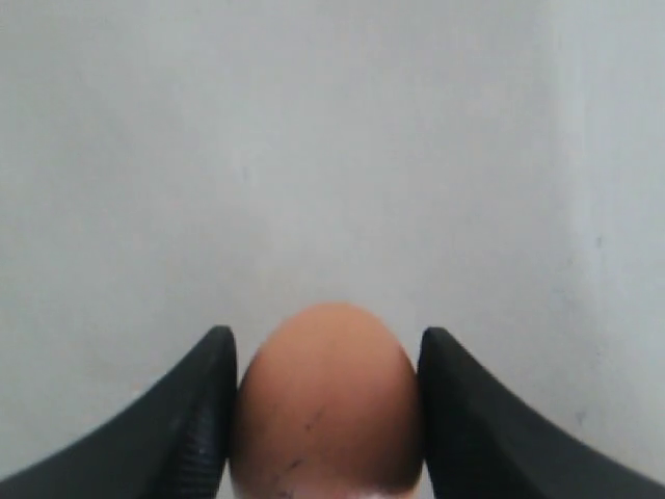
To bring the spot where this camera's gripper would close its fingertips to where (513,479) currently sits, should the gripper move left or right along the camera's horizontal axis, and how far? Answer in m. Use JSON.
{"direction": "right", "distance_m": 0.024}

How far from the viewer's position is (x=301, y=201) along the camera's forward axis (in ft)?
0.544

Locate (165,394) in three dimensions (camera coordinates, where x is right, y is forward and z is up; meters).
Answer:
(-0.028, 0.087, -0.028)

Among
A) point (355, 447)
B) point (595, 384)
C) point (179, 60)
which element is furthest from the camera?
point (595, 384)

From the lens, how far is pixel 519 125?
0.574ft

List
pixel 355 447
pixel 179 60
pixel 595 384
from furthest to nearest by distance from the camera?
pixel 595 384
pixel 179 60
pixel 355 447

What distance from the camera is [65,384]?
16.0 centimetres

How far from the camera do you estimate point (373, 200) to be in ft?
0.556

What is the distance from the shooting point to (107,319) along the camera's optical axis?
16.0 centimetres

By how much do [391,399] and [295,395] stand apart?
0.058ft

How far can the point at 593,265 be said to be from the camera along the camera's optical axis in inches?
7.25

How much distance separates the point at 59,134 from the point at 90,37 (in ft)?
0.096

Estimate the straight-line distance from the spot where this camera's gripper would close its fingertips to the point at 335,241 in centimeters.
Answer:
5.6

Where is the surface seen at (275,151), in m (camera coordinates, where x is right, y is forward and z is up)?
(-0.018, 0.162, 0.025)

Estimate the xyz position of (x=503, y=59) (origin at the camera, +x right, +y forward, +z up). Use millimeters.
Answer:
(57, 171, 56)

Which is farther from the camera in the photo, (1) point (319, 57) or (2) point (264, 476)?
(1) point (319, 57)

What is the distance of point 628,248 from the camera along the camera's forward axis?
0.611 feet

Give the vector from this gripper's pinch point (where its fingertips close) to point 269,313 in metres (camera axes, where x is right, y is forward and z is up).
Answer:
(-0.020, 0.047, 0.004)

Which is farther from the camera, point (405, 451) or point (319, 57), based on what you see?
point (319, 57)

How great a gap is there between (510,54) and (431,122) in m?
0.035

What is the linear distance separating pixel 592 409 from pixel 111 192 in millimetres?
180

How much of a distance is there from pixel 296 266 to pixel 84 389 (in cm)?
7.6

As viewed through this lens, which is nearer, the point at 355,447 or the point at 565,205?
the point at 355,447

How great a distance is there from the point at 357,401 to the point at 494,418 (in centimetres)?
2.3

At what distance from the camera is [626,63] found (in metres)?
0.179

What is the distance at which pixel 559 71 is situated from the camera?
0.176 metres

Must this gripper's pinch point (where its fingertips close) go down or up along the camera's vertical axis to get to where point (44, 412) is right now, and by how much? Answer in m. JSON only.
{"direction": "down", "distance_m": 0.025}
